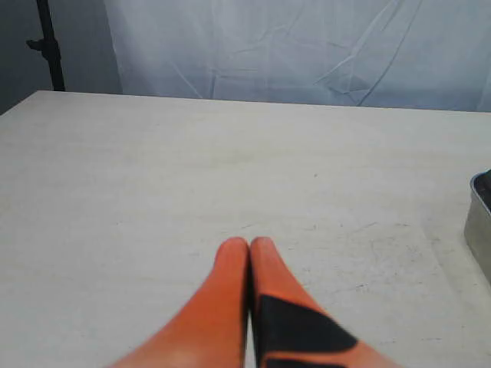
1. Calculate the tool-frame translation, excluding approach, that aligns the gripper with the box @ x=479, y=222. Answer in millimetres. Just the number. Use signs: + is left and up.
(-216, -100)
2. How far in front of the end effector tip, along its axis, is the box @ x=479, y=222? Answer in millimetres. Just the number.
211
